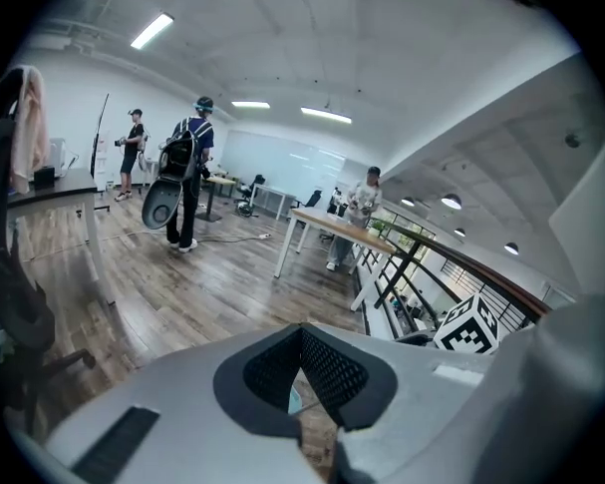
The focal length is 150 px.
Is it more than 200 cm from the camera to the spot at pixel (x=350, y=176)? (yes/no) yes
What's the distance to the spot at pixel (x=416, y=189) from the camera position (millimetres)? About 5167 mm.
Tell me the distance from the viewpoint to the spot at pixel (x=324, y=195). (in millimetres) Maybe 4552 mm.
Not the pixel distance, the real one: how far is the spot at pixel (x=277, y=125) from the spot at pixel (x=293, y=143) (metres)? Roughly 0.918 m.
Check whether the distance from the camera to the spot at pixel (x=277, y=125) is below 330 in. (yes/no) yes
